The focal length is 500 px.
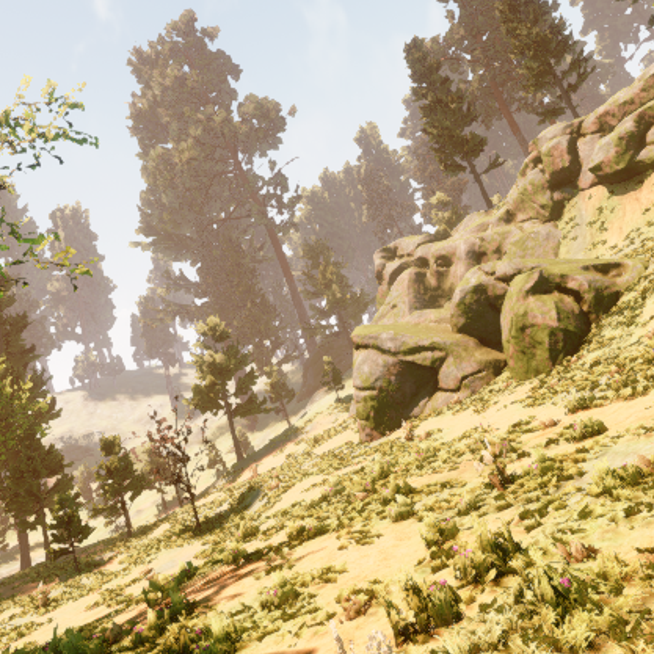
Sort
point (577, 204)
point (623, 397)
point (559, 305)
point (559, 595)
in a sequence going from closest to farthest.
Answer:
point (559, 595)
point (623, 397)
point (559, 305)
point (577, 204)

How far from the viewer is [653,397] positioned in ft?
31.9

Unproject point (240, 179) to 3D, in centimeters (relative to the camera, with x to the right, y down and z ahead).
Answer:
(-1367, -2360, 7746)

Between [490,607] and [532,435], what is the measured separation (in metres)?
7.24

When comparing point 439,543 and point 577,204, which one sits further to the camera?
point 577,204

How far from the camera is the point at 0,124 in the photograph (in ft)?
39.8

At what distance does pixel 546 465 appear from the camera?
319 inches

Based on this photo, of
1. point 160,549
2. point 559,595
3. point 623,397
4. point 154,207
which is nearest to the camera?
point 559,595

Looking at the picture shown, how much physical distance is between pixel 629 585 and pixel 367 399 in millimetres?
18146

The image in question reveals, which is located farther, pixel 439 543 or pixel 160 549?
pixel 160 549

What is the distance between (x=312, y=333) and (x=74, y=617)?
43019 millimetres

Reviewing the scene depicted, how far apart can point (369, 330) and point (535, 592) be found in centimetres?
1950

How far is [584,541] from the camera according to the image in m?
5.43

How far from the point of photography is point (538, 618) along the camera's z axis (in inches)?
170

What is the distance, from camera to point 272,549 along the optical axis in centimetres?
1047

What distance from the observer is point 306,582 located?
24.6 feet

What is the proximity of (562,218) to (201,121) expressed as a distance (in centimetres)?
5702

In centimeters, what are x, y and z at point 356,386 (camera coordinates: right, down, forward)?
(133, 256, 2293)

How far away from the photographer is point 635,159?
22932mm

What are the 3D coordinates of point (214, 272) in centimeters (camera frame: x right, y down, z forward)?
(-1538, -775, 6770)

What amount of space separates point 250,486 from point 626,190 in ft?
74.4

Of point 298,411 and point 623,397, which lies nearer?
point 623,397

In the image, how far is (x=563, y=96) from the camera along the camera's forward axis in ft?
118
